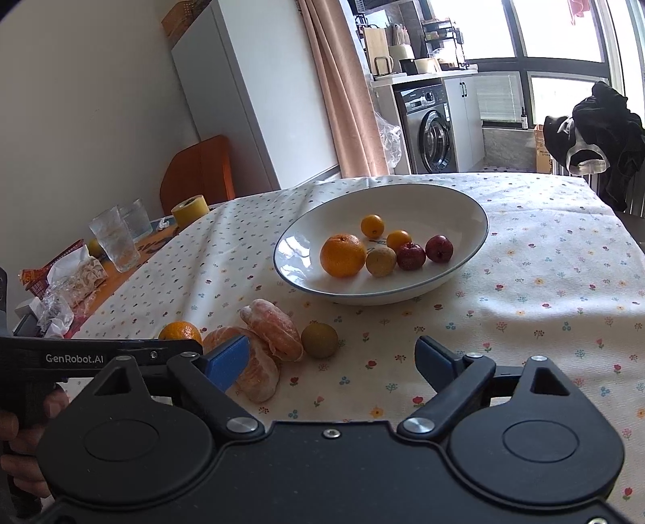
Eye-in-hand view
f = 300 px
Euclidean distance the surface at (477, 326) to the surface at (300, 268) ... 7 inches
peeled segments in frame ... Y
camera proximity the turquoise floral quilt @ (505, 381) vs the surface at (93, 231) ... not in frame
the surface at (577, 155) distance from lens ... 29 inches
